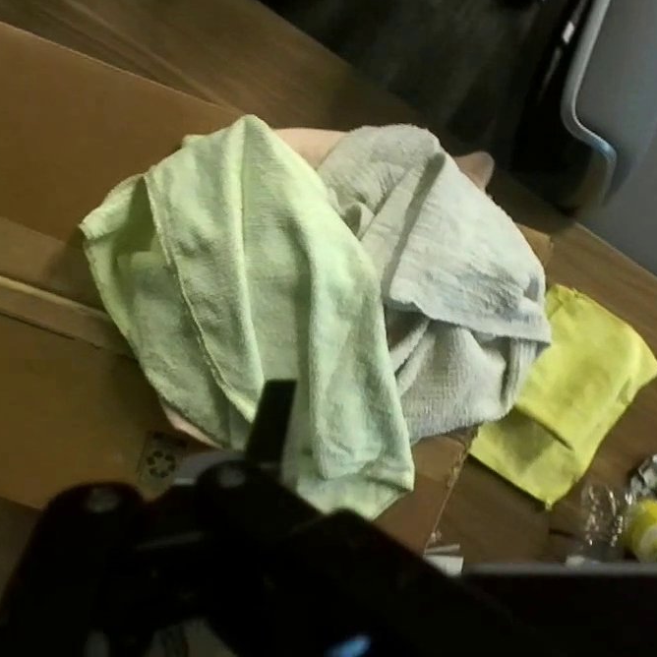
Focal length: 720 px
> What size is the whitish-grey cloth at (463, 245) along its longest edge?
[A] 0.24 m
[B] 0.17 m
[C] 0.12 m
A
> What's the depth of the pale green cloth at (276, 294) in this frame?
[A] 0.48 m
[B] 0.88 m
A
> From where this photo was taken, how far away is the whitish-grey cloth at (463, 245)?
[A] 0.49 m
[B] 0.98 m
A
